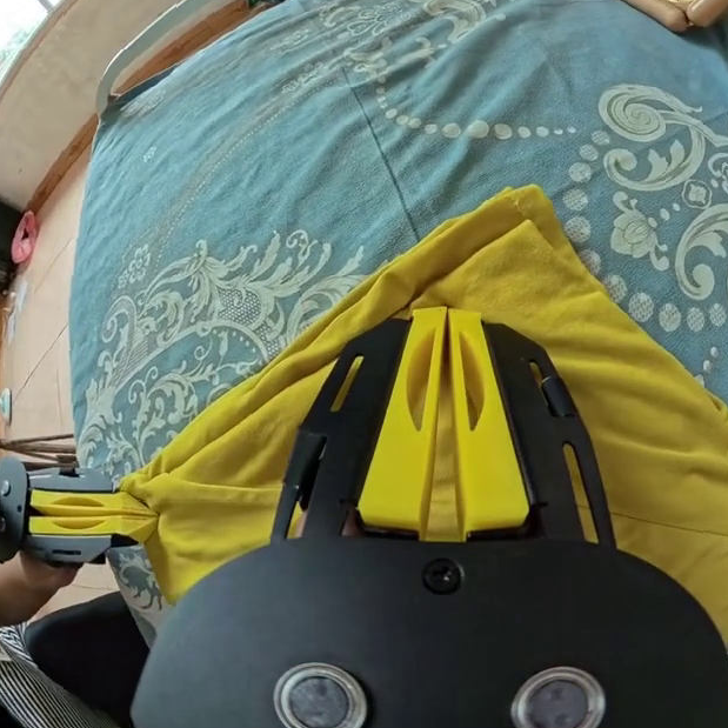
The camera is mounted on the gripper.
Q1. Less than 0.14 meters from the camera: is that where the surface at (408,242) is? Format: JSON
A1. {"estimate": false}

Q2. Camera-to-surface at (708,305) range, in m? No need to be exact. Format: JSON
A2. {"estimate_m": 0.14}

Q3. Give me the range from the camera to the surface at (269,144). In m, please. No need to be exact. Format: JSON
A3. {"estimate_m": 0.28}

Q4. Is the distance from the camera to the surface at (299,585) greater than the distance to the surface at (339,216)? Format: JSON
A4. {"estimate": false}

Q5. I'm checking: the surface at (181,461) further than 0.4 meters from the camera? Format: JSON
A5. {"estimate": false}

